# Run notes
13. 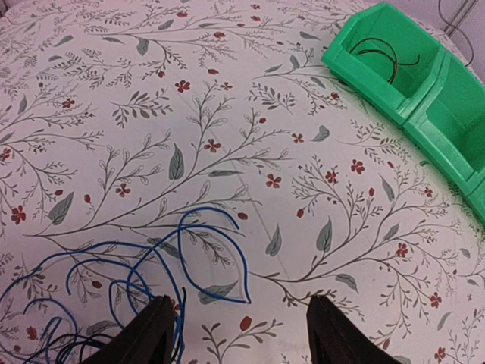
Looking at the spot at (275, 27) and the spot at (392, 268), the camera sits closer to the spot at (392, 268).
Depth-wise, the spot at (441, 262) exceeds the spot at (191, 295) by 3.8 cm.
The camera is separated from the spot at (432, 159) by 25.4 cm.
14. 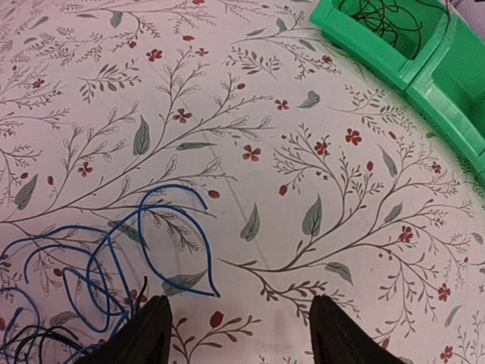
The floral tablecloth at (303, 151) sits 19.8 cm from the camera.
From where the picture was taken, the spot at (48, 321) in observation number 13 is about 14.4 cm away.
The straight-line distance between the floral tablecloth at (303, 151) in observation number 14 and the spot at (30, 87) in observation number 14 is 27.5 cm.
